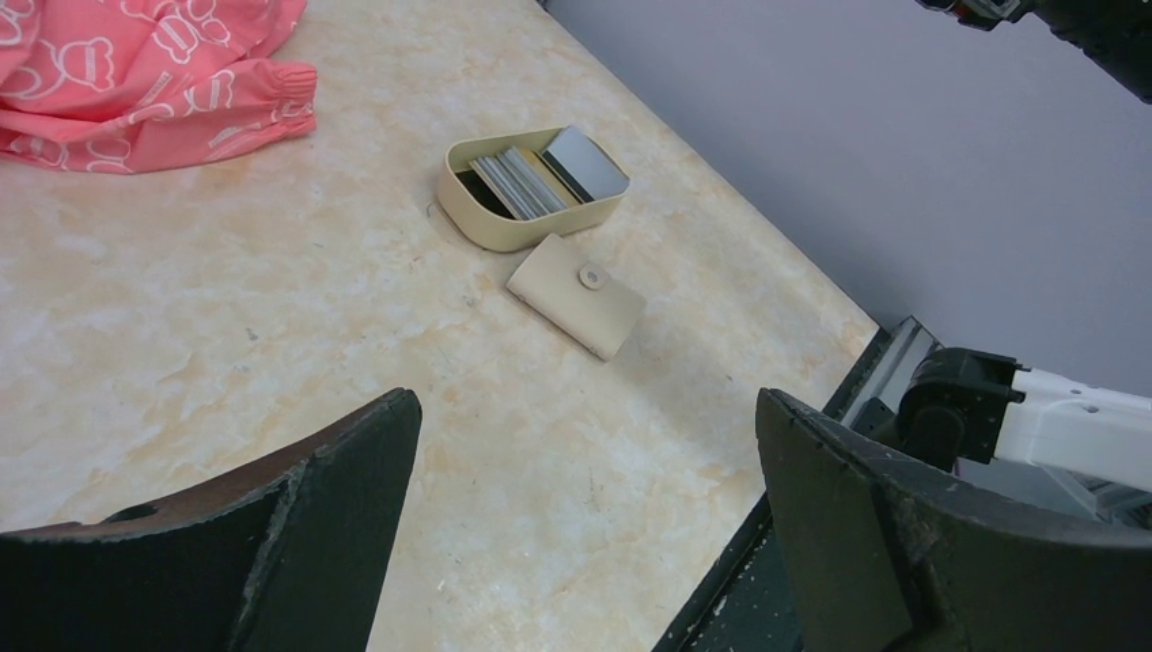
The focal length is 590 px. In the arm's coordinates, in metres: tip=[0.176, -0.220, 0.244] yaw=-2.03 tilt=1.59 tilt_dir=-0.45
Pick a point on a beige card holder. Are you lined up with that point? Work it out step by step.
Beige card holder: at (561, 284)
Where the gripper would land if lowered vertically: (410, 630)
Offset right in the picture ≈ 0.068 m
Offset up in the picture ≈ 0.262 m
Picture right, in the arm's axes = (cos(yaw), sin(yaw)) = (cos(-2.03), sin(-2.03)) = (-0.443, -0.896)
Picture up, in the arm's axes = (-sin(yaw), cos(yaw)) = (0.896, -0.443)
Move = offset right × picture right + offset up × picture up = 0.068 × (-0.443, -0.896) + 0.262 × (0.896, -0.443) = (0.205, -0.177) m
New position = tip + move = (0.176, -0.220) + (0.205, -0.177) = (0.381, -0.397) m
Distance to move = √(0.205² + (-0.177)²) = 0.271 m
Lined up (within 0.02 m)? 0.271 ≥ 0.02, so no
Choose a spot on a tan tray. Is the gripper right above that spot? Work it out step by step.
Tan tray: at (501, 234)
Where the gripper would land if lowered vertically: (410, 630)
Offset right in the picture ≈ 0.011 m
Offset up in the picture ≈ 0.291 m
Picture right, in the arm's axes = (cos(yaw), sin(yaw)) = (cos(-2.03), sin(-2.03)) = (-0.443, -0.896)
Picture up, in the arm's axes = (-sin(yaw), cos(yaw)) = (0.896, -0.443)
Move = offset right × picture right + offset up × picture up = 0.011 × (-0.443, -0.896) + 0.291 × (0.896, -0.443) = (0.256, -0.139) m
New position = tip + move = (0.176, -0.220) + (0.256, -0.139) = (0.432, -0.359) m
Distance to move = √(0.256² + (-0.139)²) = 0.291 m
Lined up (within 0.02 m)? 0.291 ≥ 0.02, so no
